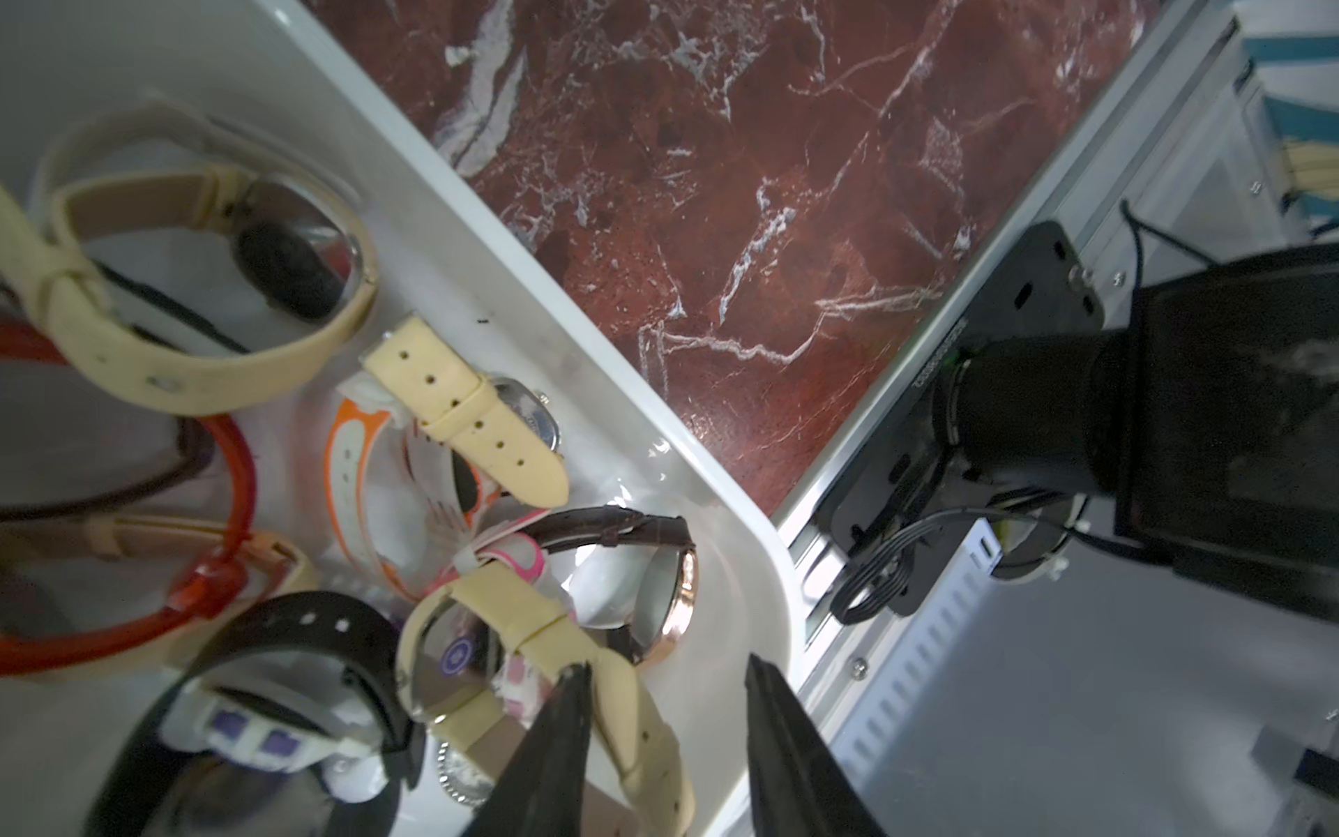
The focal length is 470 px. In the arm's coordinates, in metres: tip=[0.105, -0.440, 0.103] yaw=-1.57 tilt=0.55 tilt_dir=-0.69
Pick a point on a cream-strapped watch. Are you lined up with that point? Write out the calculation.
Cream-strapped watch: at (532, 632)
Going straight down, the gripper lands at: (593, 563)
Offset right in the image: about -0.025 m
Offset up in the image: about 0.005 m, ignoring height (the point only appears below the landing spot because of the viewpoint)
Image right, in the arm's axes = (cos(yaw), sin(yaw)) = (cos(-1.57), sin(-1.57)) = (0.001, -1.000)
Image up, in the arm's axes = (-sin(yaw), cos(yaw)) = (1.000, 0.001)
Move = offset right * image right + offset up * image up = -0.025 * (0.001, -1.000) + 0.005 * (1.000, 0.001) = (0.005, 0.025) m
Target = tip + move = (0.105, -0.440) + (0.005, 0.025) = (0.110, -0.415) m
Distance to move = sqrt(0.005^2 + 0.025^2) = 0.025 m
Lined up (within 0.02 m)? 0.025 >= 0.02, so no
